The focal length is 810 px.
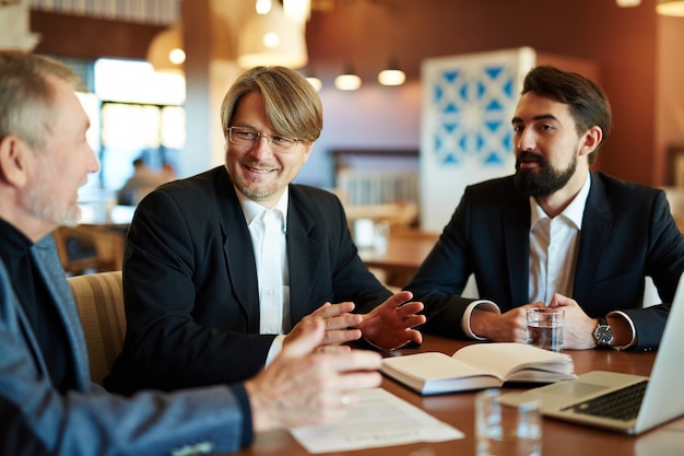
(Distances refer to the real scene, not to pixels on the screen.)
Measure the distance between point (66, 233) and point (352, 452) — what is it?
554 cm

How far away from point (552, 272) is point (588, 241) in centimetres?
15

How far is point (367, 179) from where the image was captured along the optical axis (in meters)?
11.1

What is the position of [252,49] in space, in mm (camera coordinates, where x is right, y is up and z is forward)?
(-562, 1125, 5109)

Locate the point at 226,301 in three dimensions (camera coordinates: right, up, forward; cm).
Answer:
(-29, -19, 207)

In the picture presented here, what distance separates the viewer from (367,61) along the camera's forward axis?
11.9m

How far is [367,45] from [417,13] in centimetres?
128

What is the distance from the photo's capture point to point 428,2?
10.4 m

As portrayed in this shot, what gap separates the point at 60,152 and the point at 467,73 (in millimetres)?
7092

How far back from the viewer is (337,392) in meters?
1.26

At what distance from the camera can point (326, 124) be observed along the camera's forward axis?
13266 millimetres

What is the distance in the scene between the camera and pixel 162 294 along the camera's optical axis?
189cm

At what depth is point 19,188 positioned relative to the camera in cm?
133

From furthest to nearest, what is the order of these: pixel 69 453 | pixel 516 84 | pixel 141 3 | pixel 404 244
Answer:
pixel 141 3 > pixel 516 84 > pixel 404 244 > pixel 69 453

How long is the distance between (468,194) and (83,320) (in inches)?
48.6

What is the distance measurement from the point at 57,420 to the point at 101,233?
5.26 metres

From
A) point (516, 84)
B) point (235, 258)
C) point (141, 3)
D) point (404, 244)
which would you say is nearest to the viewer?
point (235, 258)

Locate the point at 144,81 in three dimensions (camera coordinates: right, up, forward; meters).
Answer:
(-3.49, 2.59, 14.32)

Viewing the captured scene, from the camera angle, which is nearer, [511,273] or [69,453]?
[69,453]

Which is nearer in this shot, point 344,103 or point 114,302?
point 114,302

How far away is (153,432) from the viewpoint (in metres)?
1.20

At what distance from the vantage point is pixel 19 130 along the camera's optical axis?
51.8 inches

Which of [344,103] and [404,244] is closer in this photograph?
[404,244]
